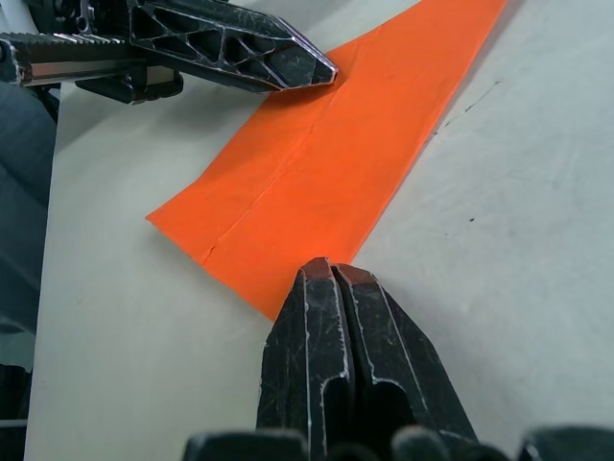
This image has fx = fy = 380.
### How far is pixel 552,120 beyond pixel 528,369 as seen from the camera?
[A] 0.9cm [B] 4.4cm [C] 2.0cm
C

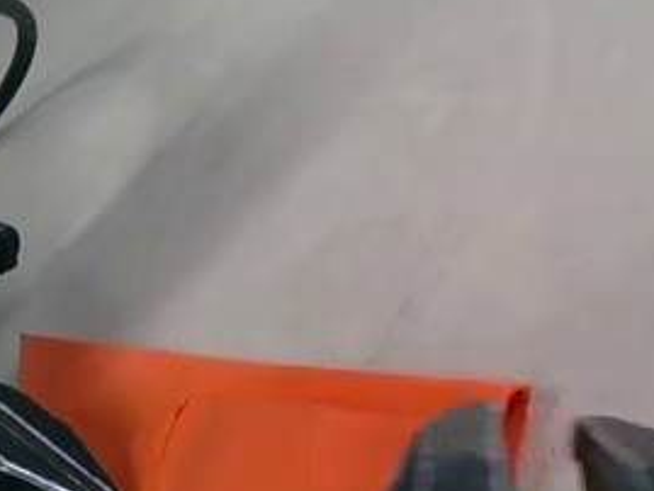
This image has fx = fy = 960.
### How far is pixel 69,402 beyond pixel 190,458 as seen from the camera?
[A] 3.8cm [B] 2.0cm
A

